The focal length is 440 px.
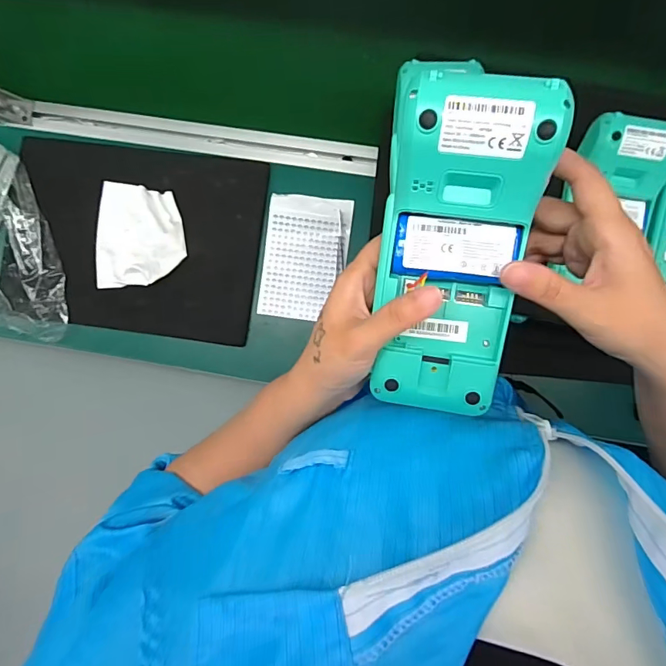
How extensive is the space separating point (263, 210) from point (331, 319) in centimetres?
37.4

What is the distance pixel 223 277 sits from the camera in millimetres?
592

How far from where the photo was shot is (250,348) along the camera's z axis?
0.593m

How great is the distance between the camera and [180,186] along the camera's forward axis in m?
0.589

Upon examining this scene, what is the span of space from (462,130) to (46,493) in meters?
1.960

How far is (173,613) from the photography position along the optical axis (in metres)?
0.196

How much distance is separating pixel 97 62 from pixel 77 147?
0.176 metres

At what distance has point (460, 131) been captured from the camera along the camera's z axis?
203 mm

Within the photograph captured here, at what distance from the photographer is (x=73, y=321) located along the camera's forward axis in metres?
0.595

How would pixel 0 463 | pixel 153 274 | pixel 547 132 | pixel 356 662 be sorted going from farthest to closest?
1. pixel 0 463
2. pixel 153 274
3. pixel 547 132
4. pixel 356 662

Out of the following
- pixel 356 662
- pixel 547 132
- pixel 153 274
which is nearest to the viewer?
pixel 356 662

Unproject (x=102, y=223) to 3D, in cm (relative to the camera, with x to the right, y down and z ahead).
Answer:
(-31.2, -14.7, 59.3)

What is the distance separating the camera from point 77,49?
64.7 centimetres

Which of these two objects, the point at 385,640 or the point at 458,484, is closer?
the point at 385,640

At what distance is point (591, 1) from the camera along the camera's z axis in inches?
28.02

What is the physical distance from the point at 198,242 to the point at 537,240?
1.450 feet

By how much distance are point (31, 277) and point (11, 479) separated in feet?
4.443

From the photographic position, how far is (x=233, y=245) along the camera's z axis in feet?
1.932

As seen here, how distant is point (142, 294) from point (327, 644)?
20.24 inches

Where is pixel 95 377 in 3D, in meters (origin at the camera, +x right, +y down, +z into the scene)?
(-0.922, 0.172, 1.707)

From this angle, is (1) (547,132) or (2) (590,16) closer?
(1) (547,132)

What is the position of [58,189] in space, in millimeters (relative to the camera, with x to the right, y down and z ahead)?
(-371, -194, 592)

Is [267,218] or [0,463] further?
[0,463]
